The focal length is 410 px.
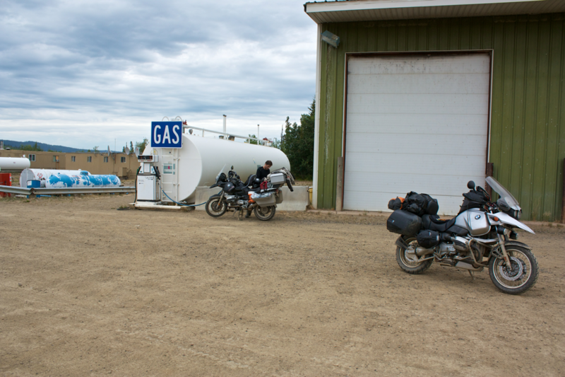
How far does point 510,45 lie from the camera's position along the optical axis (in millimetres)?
11453

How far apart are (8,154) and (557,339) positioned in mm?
56243

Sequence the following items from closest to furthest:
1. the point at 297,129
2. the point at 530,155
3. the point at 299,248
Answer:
the point at 299,248
the point at 530,155
the point at 297,129

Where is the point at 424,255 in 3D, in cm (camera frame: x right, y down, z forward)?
(192, 91, 560)

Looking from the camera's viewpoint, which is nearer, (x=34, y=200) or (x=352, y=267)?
(x=352, y=267)

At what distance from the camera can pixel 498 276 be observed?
4.94 metres

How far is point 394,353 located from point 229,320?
1.55 meters

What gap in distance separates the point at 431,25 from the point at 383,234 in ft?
21.6

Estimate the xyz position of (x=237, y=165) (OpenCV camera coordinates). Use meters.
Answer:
(-1.71, -0.86, 15.70)

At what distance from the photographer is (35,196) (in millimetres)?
15922

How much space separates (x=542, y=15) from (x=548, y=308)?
1009 cm

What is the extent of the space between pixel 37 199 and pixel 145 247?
429 inches

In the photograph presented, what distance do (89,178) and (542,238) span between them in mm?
17214

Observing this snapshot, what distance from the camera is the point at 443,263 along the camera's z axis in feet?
17.7

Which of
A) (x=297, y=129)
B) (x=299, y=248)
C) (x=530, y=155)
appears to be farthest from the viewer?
(x=297, y=129)

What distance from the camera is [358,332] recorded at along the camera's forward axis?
3707 mm

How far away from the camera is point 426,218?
18.2ft

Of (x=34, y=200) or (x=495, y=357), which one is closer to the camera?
(x=495, y=357)

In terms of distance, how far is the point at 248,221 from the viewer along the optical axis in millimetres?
10789

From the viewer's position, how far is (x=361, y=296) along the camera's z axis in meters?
4.72

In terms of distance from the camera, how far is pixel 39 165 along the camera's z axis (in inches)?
1795

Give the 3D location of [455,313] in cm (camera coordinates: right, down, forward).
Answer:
(176, 128, 421)

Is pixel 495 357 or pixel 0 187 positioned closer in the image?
pixel 495 357
